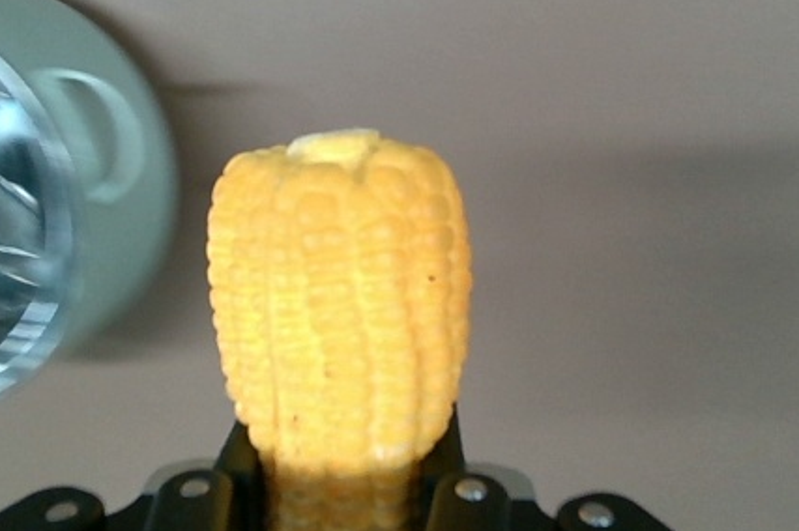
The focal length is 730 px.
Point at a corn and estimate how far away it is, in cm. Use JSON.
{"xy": [337, 238], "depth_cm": 11.9}
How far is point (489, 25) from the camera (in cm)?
45.3
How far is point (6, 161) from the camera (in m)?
0.460
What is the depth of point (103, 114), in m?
0.408
